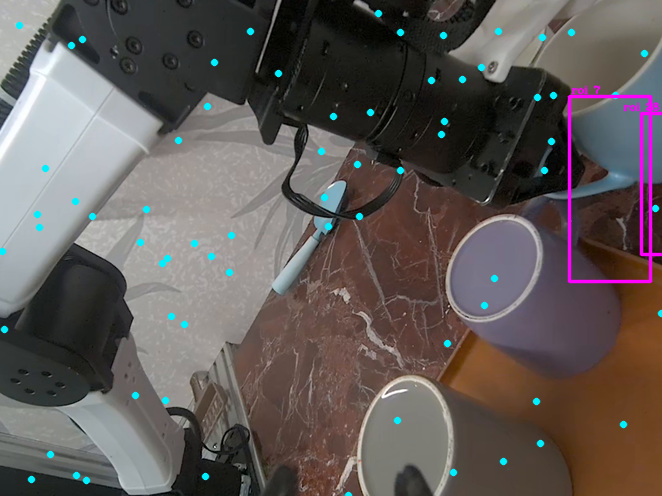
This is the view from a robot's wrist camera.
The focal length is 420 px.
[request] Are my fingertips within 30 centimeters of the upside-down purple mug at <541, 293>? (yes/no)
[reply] Yes
